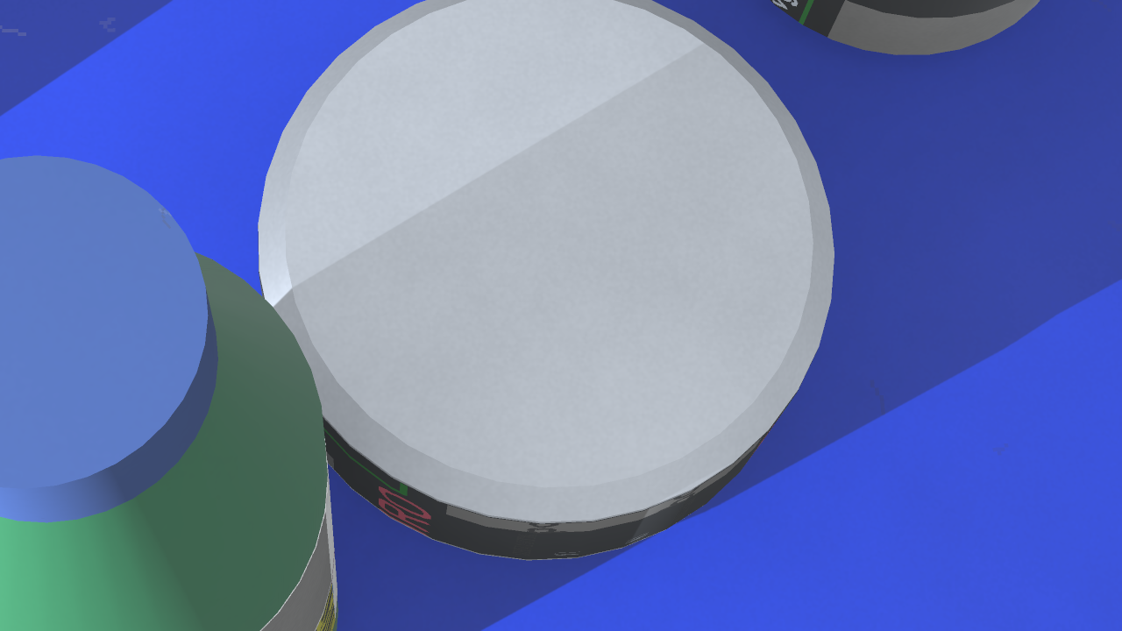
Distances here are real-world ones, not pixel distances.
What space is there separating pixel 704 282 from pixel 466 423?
0.133 ft

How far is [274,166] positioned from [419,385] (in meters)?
0.040

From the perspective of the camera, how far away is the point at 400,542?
0.322 m

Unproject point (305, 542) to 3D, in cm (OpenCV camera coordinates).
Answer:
(-2.7, 2.4, 22.3)

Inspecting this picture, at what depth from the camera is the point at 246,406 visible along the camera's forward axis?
20.4 centimetres

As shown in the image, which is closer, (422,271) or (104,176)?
(104,176)

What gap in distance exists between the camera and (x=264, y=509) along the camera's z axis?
21.0 centimetres

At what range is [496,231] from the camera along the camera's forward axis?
0.302 m

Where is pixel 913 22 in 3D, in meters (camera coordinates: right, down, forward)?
(0.057, -0.047, 0.338)

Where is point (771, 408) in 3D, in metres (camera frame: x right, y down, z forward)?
(0.030, 0.013, 0.300)

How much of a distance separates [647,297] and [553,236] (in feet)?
0.053

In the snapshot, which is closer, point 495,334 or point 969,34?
point 495,334

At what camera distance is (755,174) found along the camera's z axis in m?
0.309

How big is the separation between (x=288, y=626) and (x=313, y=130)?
0.287 ft

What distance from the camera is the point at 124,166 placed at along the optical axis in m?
0.338

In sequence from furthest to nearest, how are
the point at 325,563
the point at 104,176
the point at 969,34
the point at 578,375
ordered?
the point at 969,34 > the point at 578,375 > the point at 325,563 > the point at 104,176

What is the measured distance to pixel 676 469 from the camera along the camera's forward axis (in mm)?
295

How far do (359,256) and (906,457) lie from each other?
9.6 centimetres

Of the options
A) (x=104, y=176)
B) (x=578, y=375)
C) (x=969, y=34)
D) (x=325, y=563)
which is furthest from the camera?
(x=969, y=34)

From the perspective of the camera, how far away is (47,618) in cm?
20.4

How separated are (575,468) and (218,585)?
90mm

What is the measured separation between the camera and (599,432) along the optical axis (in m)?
0.294
